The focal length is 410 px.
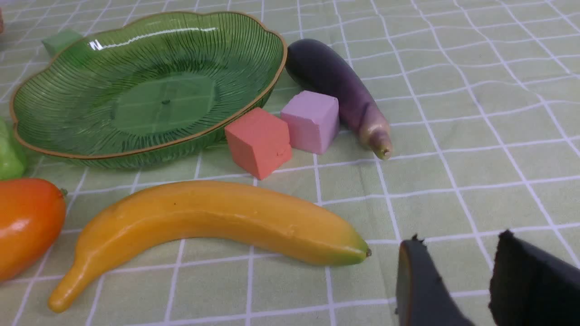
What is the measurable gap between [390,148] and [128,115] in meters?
0.257

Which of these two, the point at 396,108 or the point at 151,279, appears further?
the point at 396,108

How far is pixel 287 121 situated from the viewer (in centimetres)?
32.3

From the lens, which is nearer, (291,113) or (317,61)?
(291,113)

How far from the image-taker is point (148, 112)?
15.85 inches

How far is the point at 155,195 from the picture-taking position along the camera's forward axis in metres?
0.268

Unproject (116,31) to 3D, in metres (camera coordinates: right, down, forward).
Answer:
(-0.201, -0.153, 0.455)

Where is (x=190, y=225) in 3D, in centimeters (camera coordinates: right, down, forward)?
(-7.0, 3.6, 26.6)

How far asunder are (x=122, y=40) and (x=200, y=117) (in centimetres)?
15.3

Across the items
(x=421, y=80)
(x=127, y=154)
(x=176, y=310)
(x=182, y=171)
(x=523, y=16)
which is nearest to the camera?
(x=176, y=310)

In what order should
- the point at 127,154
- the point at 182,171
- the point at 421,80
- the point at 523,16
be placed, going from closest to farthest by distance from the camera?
the point at 127,154 → the point at 182,171 → the point at 421,80 → the point at 523,16

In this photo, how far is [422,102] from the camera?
0.367m

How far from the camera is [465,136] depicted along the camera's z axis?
32.9 centimetres

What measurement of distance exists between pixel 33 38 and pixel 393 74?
1.634 ft

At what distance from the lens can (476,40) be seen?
43.6cm

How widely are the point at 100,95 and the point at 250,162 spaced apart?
0.217 metres

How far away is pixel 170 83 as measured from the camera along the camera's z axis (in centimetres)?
43.7

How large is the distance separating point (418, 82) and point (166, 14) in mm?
289

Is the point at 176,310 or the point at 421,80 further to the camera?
the point at 421,80

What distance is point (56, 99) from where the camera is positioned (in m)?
0.403

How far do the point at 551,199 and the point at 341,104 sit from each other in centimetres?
16.3

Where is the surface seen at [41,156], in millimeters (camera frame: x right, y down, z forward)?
(-231, -12, 371)

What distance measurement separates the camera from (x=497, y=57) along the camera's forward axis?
1.337 feet
